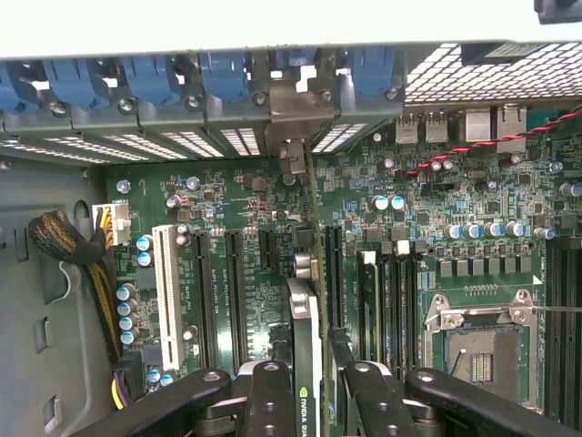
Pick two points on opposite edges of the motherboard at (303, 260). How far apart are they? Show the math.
Real span ≈ 27.6 cm
Edges: (114, 251), (546, 272)
Span in pixels = √((546 − 114)² + (272 − 251)²) = 433 px
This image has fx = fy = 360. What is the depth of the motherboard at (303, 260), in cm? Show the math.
Depth = focal length × real span ÷ span in pixels = 360 × 27.6 ÷ 433 = 22.9 cm
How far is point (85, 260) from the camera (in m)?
0.16
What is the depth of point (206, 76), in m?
0.10
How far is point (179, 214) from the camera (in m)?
0.22
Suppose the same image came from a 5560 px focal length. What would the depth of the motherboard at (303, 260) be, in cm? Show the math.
Depth = focal length × real span ÷ span in pixels = 5560 × 27.6 ÷ 433 = 354.4 cm
